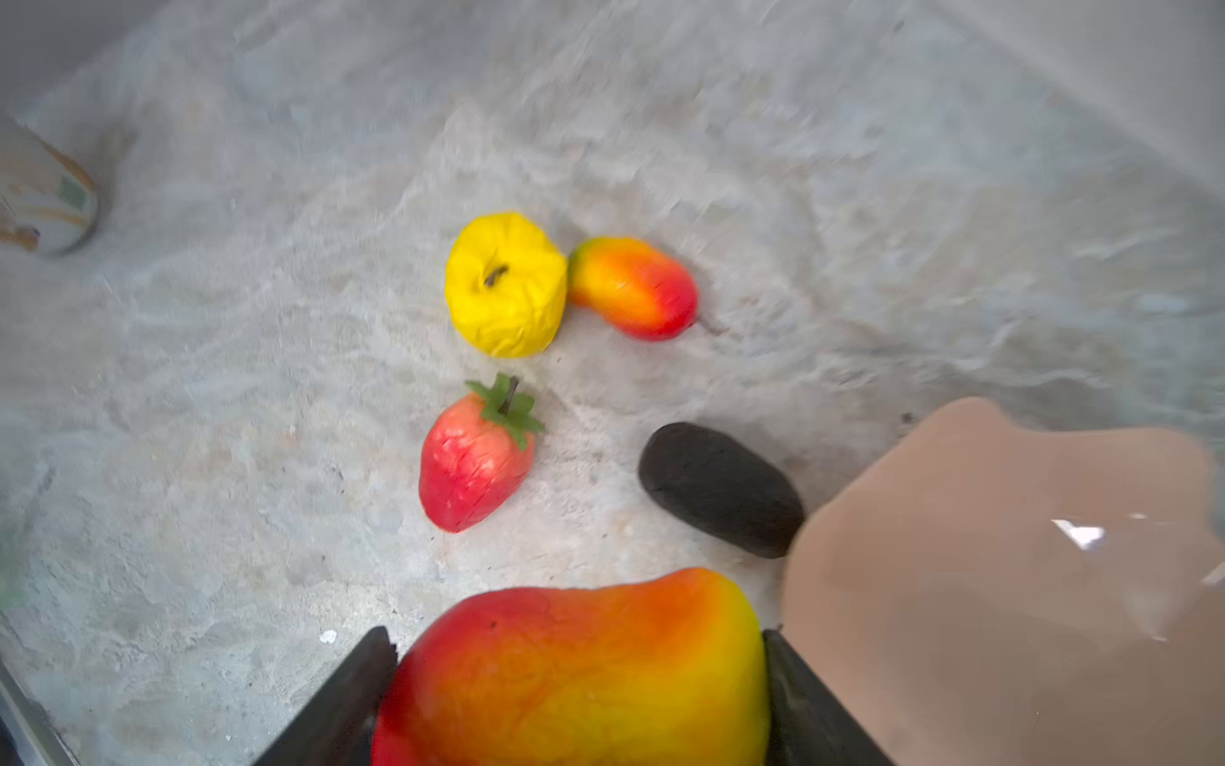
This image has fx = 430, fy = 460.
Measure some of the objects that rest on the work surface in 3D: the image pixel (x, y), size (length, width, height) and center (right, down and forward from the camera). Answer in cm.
1. black oval object: [702, 476], [8.4, 4.3, 4.4], [5.5, 5.4, 23.0] cm
2. red strawberry: [479, 451], [8.1, 5.0, 4.5], [-6.9, 3.8, 23.1] cm

